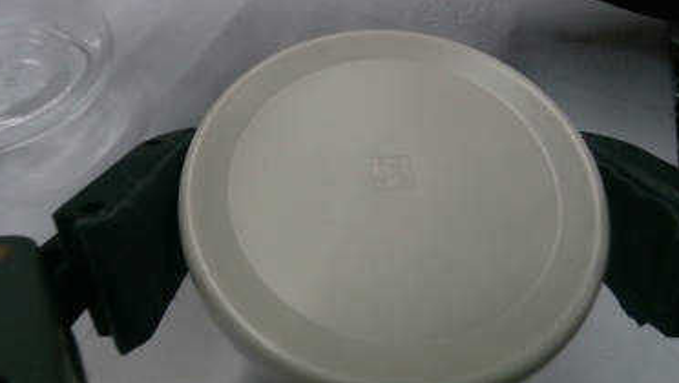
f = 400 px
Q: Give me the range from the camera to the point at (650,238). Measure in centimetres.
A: Around 6.8 centimetres.
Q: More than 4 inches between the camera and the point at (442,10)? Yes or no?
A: Yes.
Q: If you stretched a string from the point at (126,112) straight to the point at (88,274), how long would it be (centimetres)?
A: Around 14.7 centimetres.
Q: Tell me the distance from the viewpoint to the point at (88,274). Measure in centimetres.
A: Around 6.7 centimetres.
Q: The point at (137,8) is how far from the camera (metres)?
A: Around 0.231 metres.
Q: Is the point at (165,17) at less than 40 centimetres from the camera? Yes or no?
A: Yes.
